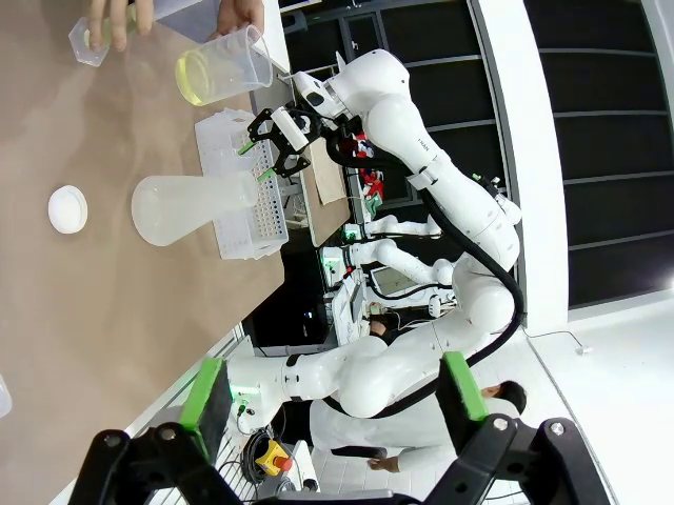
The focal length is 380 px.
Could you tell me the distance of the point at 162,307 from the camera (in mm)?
510

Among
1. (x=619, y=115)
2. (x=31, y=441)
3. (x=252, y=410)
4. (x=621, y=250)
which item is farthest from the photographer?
(x=621, y=250)

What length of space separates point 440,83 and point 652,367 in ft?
13.653

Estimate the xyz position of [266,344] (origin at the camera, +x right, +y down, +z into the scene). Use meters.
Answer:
(-0.511, 0.626, 2.742)

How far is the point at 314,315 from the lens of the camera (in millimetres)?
2839

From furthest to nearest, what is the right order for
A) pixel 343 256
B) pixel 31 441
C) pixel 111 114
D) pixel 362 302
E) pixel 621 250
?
pixel 621 250 > pixel 362 302 > pixel 343 256 > pixel 111 114 > pixel 31 441

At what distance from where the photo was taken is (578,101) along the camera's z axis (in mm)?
3809

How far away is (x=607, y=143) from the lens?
386.3 centimetres

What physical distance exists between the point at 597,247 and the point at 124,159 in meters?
5.356

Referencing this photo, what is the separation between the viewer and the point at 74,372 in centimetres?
33.0

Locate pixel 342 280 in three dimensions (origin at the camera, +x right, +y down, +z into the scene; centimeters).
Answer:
(3.7, 11.1, 206.4)

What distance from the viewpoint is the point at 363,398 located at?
2.468 feet

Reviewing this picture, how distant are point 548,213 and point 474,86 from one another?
5.973ft

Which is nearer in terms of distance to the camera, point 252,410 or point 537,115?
point 252,410

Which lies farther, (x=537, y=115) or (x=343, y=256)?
(x=537, y=115)

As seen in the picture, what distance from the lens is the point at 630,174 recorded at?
3.891 meters

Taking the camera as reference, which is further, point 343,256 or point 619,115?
point 619,115

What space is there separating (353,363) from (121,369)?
51.1 cm

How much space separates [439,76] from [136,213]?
4.665 meters

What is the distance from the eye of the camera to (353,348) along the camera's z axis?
2.860 feet

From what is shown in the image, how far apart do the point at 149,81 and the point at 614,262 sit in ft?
18.280

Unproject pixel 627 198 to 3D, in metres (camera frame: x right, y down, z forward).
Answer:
(3.892, -0.825, 3.995)

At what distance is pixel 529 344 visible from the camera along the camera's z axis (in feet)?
13.606
